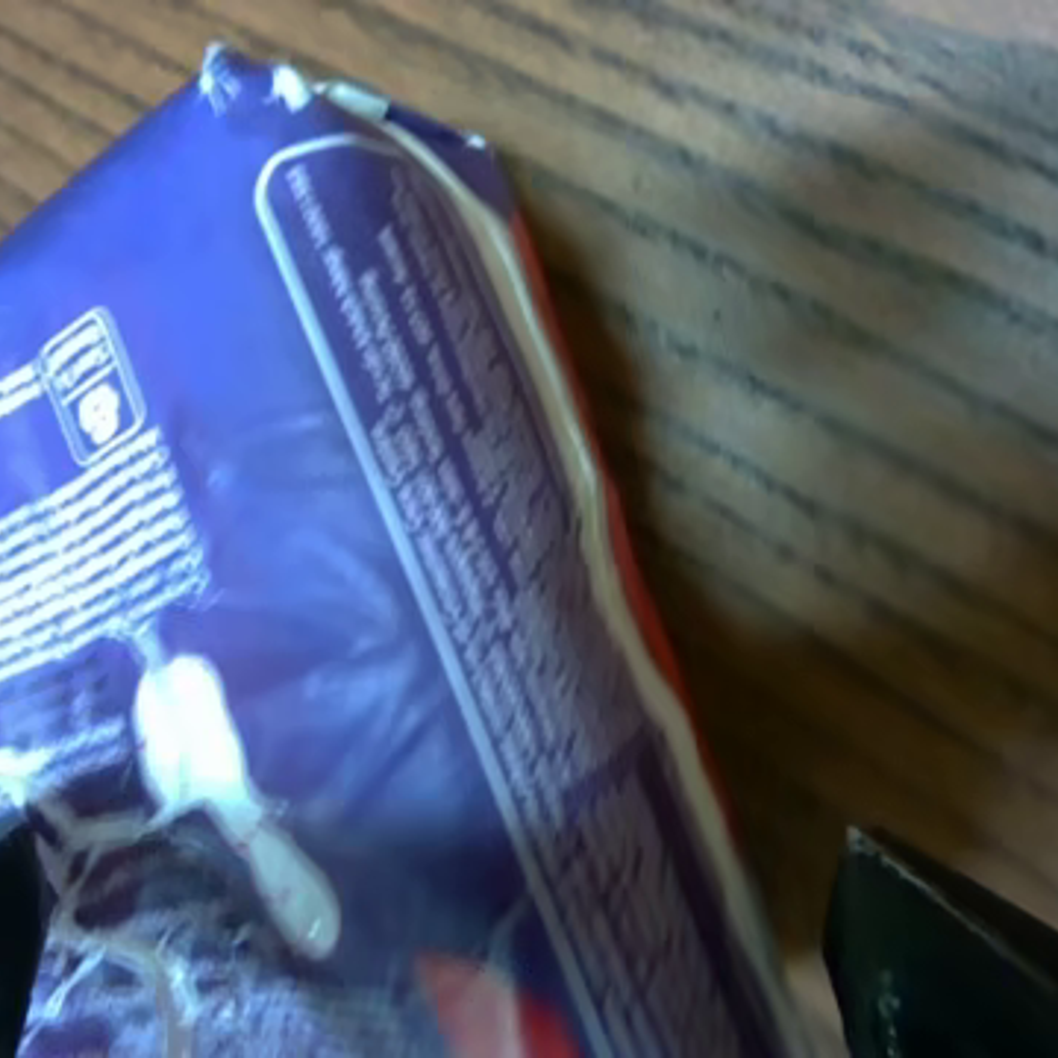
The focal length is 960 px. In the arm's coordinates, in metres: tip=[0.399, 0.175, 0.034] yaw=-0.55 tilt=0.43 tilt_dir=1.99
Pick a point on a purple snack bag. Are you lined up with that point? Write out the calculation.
Purple snack bag: at (166, 583)
Going straight down, the gripper lands at: (426, 874)
Gap right in the picture ≈ -0.021 m
Gap up in the picture ≈ 0.030 m
Picture right, in the arm's axes = (cos(yaw), sin(yaw)) = (cos(-0.55), sin(-0.55)) = (0.853, -0.523)
Picture up, in the arm's axes = (-sin(yaw), cos(yaw)) = (0.523, 0.853)
Move = gap right × picture right + gap up × picture up = -0.021 × (0.853, -0.523) + 0.030 × (0.523, 0.853) = (-0.002, 0.037) m
Goal = tip + move = (0.399, 0.175) + (-0.002, 0.037) = (0.397, 0.212) m
Distance to move = √((-0.002)² + 0.037²) = 0.037 m
Lined up (within 0.02 m)? 0.037 ≥ 0.02, so no
